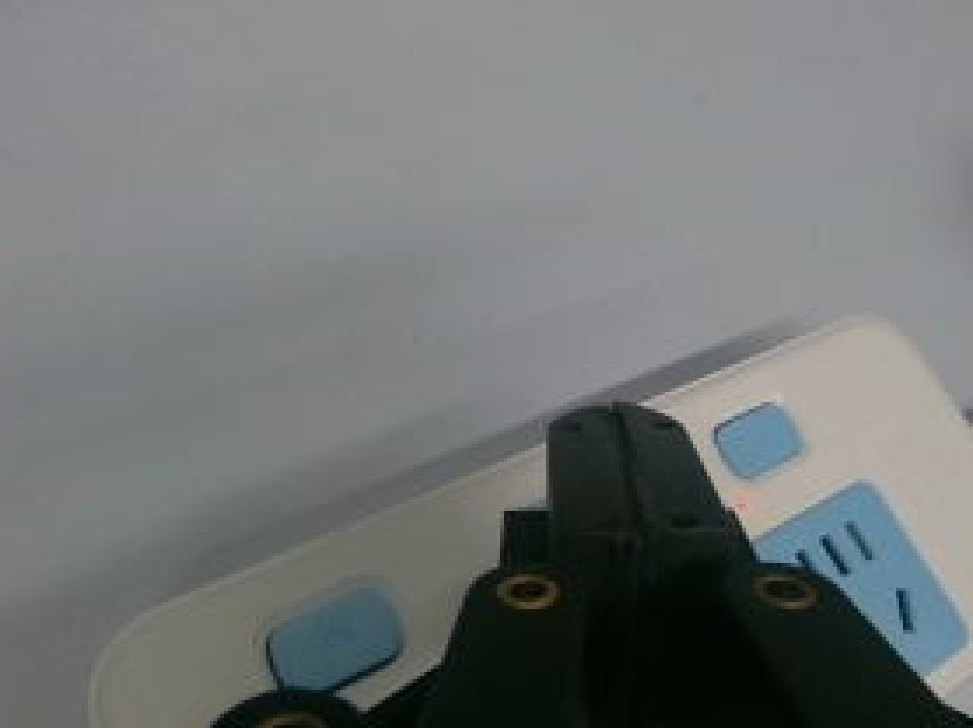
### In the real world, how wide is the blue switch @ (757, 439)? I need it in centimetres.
1.1 cm

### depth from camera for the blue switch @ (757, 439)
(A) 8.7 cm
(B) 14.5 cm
(B) 14.5 cm

